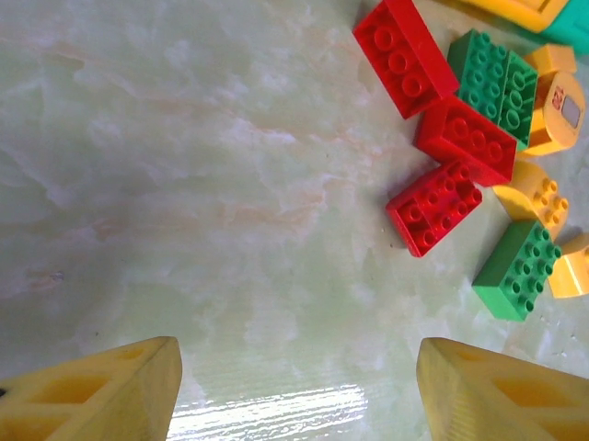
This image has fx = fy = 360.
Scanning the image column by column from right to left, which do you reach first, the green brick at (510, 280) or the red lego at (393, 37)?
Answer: the green brick
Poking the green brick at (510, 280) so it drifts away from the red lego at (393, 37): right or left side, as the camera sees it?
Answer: left
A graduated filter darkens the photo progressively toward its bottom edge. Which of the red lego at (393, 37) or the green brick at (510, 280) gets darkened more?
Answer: the green brick
